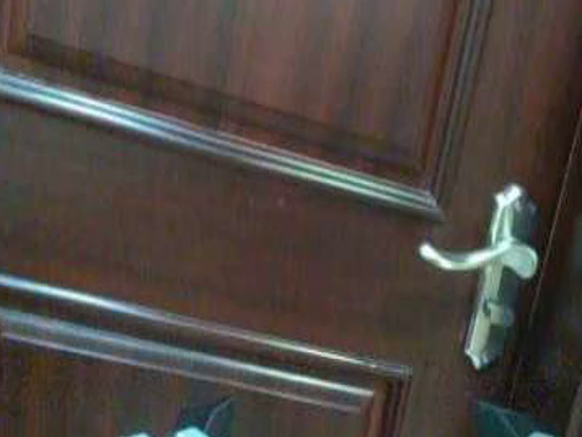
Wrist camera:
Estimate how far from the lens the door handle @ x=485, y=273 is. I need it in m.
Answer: 0.53
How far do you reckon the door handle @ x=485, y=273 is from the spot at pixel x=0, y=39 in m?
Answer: 0.49
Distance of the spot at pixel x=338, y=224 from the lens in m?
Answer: 0.53
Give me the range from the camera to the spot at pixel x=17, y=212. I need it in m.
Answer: 0.52
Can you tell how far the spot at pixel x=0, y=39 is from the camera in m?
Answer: 0.49
